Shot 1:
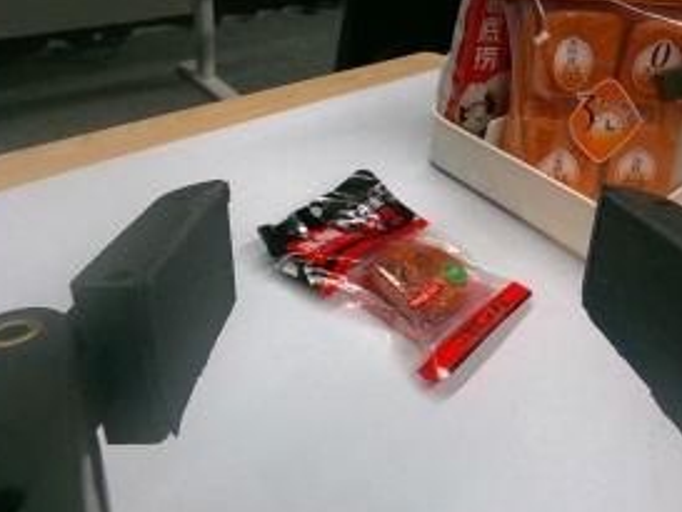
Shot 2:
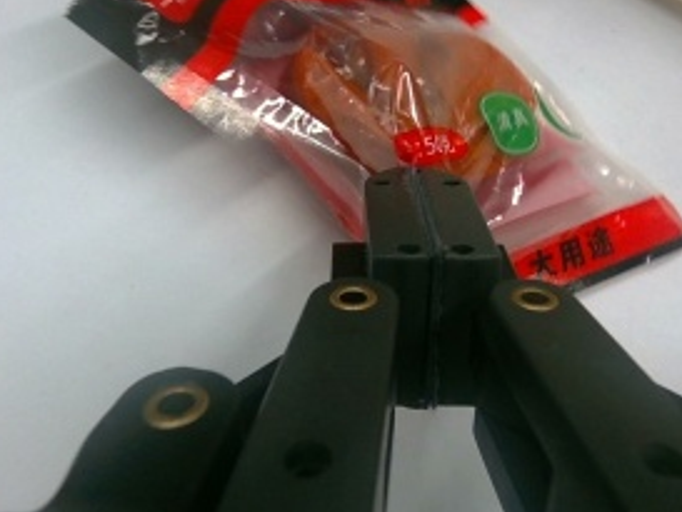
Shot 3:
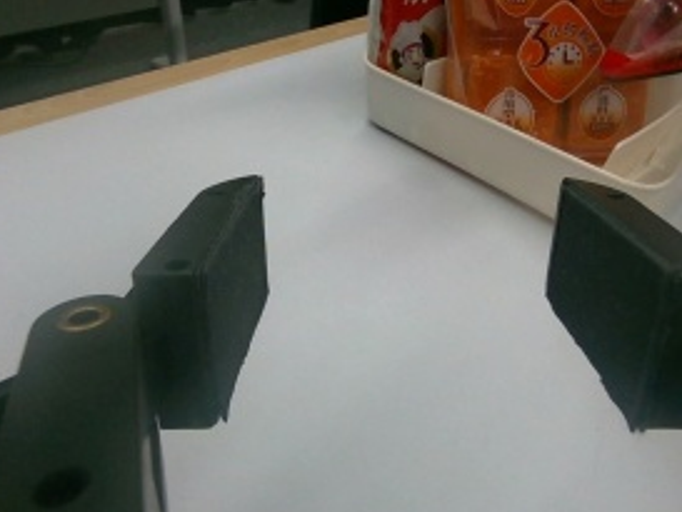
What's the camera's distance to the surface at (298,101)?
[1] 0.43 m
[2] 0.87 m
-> [1] 0.43 m
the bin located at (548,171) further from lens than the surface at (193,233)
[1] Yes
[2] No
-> [1] Yes
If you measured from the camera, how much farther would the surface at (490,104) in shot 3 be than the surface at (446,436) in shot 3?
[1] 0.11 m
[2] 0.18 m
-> [1] 0.11 m
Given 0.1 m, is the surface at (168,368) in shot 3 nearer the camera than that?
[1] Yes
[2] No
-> [1] Yes
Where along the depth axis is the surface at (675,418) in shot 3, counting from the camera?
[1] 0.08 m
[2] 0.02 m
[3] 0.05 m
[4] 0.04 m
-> [1] 0.08 m
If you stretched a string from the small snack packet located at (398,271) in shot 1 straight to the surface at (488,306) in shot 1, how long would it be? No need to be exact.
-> 0.06 m
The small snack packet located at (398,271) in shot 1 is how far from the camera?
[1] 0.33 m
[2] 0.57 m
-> [1] 0.33 m
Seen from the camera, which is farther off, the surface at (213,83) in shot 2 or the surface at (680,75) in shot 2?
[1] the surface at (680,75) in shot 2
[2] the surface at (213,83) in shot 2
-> [1] the surface at (680,75) in shot 2
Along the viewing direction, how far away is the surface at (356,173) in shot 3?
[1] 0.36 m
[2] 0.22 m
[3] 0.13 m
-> [1] 0.36 m
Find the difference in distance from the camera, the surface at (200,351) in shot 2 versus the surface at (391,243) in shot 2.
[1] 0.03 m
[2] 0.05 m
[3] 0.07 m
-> [1] 0.03 m
